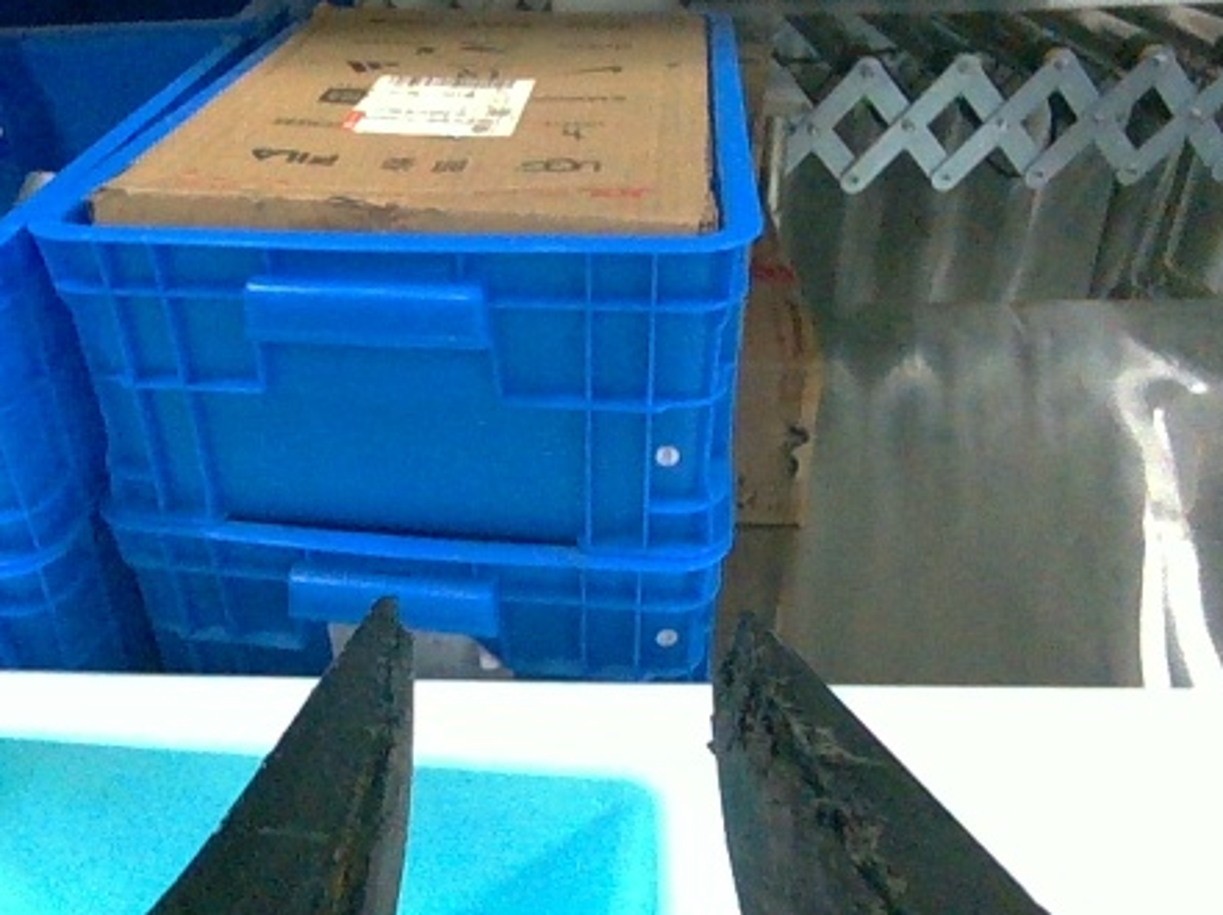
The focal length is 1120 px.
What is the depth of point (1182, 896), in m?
0.42
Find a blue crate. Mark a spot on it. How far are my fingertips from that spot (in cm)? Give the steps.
Where the fingertips would meet: at (559, 643), depth ≈ 10.1 cm
Blue crate: at (428, 386), depth ≈ 49.6 cm
Forward = object depth - fingertip depth = 49.6 - 10.1 = 39.5 cm
Right of the fingertips ≈ -2.3 cm
Down from the fingertips ≈ -2.5 cm
Total distance = √(forward² + right² + down²) = √(39.5² + (-2.3)² + (-2.5)²) = 39.6 cm
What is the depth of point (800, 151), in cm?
125.0
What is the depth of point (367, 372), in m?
0.50
